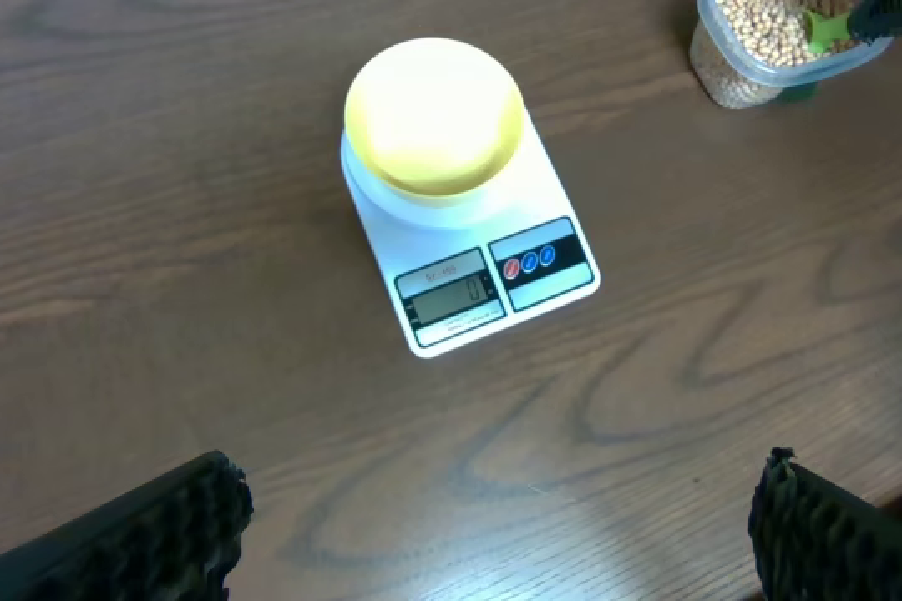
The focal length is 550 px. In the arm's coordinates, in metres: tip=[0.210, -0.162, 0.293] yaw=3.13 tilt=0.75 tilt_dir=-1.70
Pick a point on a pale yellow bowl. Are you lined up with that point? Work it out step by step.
Pale yellow bowl: pixel (431, 101)
Going straight down, the gripper lands at: (456, 470)
Offset right in the image ≈ -0.029 m
Offset up in the image ≈ 0.258 m
Image right, in the arm's axes = (cos(yaw), sin(yaw)) = (cos(3.13), sin(3.13)) = (-1.000, 0.012)
Image up, in the arm's axes = (-sin(yaw), cos(yaw)) = (-0.012, -1.000)
Move = offset right × image right + offset up × image up = -0.029 × (-1.000, 0.012) + 0.258 × (-0.012, -1.000) = (0.026, -0.258) m
Goal = tip + move = (0.210, -0.162) + (0.026, -0.258) = (0.236, -0.420) m
Length of the move = √(0.026² + (-0.258)²) = 0.259 m
Lined up (within 0.02 m)? 0.259 ≥ 0.02, so no
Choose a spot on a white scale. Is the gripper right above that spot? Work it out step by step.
White scale: pixel (485, 259)
Going straight down, the gripper lands at: (456, 470)
Offset right in the image ≈ 0.015 m
Offset up in the image ≈ 0.149 m
Image right, in the arm's axes = (cos(yaw), sin(yaw)) = (cos(3.13), sin(3.13)) = (-1.000, 0.012)
Image up, in the arm's axes = (-sin(yaw), cos(yaw)) = (-0.012, -1.000)
Move = offset right × image right + offset up × image up = 0.015 × (-1.000, 0.012) + 0.149 × (-0.012, -1.000) = (-0.017, -0.149) m
Goal = tip + move = (0.210, -0.162) + (-0.017, -0.149) = (0.193, -0.311) m
Length of the move = √((-0.017)² + (-0.149)²) = 0.150 m
Lined up (within 0.02 m)? 0.150 ≥ 0.02, so no
